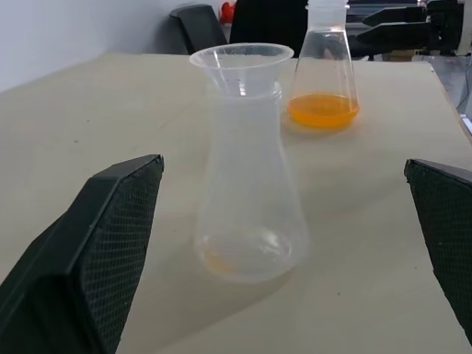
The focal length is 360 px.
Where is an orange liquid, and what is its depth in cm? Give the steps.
Location: (319, 110)
Edge pixels: (321, 128), (323, 94)
Span in the image = √((323 − 321)² + (128 − 94)²) = 34 px
Actual span ≈ 4.5 cm
Distance = focal length × actual span ÷ span in the image = 360 × 4.5 ÷ 34 = 47.6 cm
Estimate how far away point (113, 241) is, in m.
0.068
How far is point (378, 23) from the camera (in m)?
0.388
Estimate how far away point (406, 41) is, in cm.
35.3
